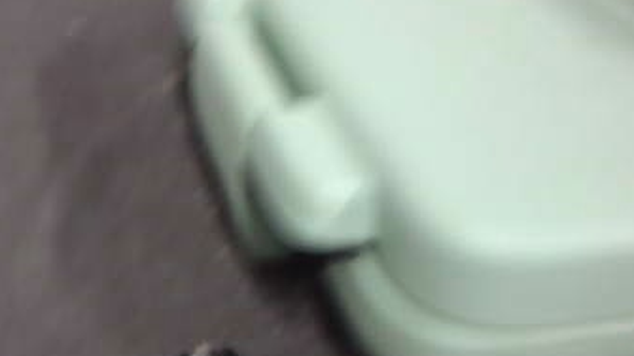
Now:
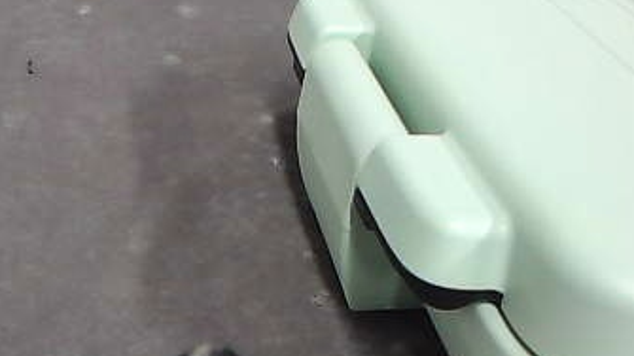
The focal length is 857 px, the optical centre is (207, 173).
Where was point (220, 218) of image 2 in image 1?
[128, 184]
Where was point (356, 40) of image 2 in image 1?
[240, 12]
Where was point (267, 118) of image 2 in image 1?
[169, 82]
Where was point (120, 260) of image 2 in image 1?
[33, 232]
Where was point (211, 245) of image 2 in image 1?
[120, 211]
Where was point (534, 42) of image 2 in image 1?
[405, 4]
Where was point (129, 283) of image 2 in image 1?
[43, 253]
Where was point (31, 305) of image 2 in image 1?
out of view
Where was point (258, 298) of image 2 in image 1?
[166, 258]
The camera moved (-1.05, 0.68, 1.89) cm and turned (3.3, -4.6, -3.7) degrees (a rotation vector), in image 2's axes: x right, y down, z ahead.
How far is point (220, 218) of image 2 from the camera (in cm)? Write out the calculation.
In image 1: (128, 184)
Lens distortion: small
Without the rotation = (128, 184) rotated by (-3.3, 4.6, 3.7) degrees = (195, 230)
Shift in x = 195 − 220 = -25 px
Pixels from centre = 195 − 207 = -12 px
Depth = (focal length × move right − pixels from centre × move ahead) / shift = (857 × (-1.05) − (-12) × 1.89) / (-25) = (-899.85 − (-22.68)) / (-25) = -877.17 / (-25) = 35.1 cm
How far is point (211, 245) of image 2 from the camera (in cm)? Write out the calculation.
In image 1: (120, 211)
Lens distortion: small
Without the rotation = (120, 211) rotated by (-3.3, 4.6, 3.7) degrees = (185, 257)
Shift in x = 185 − 211 = -26 px
Pixels from centre = 185 − 207 = -22 px
Depth = (focal length × move right − pixels from centre × move ahead) / shift = (857 × (-1.05) − (-22) × 1.89) / (-26) = (-899.85 − (-41.58)) / (-26) = -858.27 / (-26) = 33.0 cm
